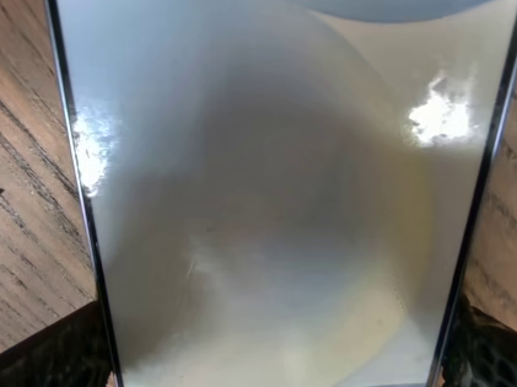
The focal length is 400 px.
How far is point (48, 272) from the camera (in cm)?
9.1
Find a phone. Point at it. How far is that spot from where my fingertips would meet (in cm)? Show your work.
Where the fingertips would meet: pixel (282, 322), depth ≈ 9.5 cm
Phone: pixel (286, 86), depth ≈ 6.9 cm
Forward = object depth - fingertip depth = 6.9 - 9.5 = -2.6 cm
Right of the fingertips ≈ 0.1 cm
Down from the fingertips ≈ -5.0 cm
Distance = sqrt(forward^2 + right^2 + down^2) = sqrt((-2.6)^2 + 0.1^2 + (-5.0)^2) = 5.6 cm
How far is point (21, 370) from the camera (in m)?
0.063
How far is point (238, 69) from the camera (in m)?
0.068
